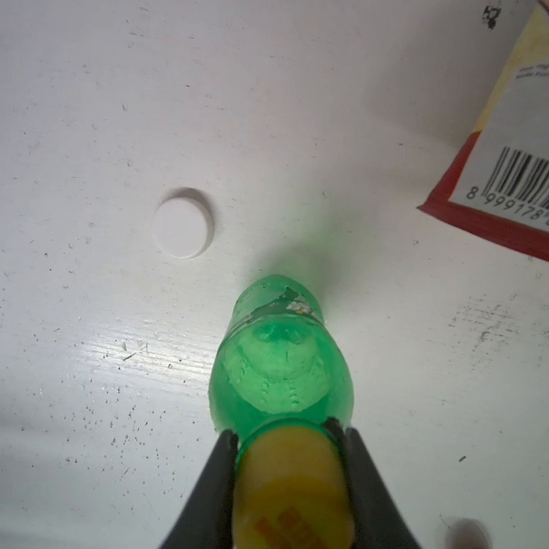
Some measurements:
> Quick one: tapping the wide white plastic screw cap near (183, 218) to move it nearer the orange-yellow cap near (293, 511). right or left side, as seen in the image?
left
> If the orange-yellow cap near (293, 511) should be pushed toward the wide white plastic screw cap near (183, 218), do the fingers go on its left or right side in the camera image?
right
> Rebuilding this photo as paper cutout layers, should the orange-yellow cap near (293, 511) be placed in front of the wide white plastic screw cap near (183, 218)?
yes
